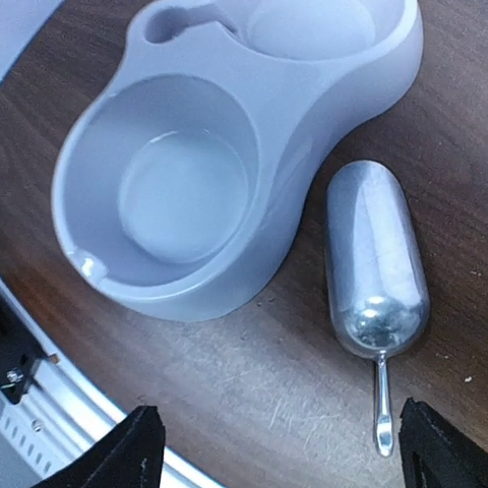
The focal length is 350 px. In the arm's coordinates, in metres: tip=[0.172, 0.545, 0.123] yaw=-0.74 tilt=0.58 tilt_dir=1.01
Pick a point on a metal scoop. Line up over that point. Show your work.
Metal scoop: pixel (375, 273)
Going straight down, the gripper lands at: (302, 358)
Error right in the picture ≈ 0.041 m
Error up in the picture ≈ 0.050 m
Picture right, in the arm's axes = (cos(yaw), sin(yaw)) = (cos(-0.74), sin(-0.74)) = (0.738, -0.674)
Picture up, in the arm's axes = (-sin(yaw), cos(yaw)) = (0.674, 0.738)
Move = error right · picture right + error up · picture up = 0.041 · (0.738, -0.674) + 0.050 · (0.674, 0.738) = (0.064, 0.009) m
Goal = tip + move = (0.172, 0.545) + (0.064, 0.009) = (0.236, 0.554) m
Distance to move = √(0.064² + 0.009²) = 0.065 m
Lined up before moving (within 0.02 m)? 0.065 ≥ 0.02, so no
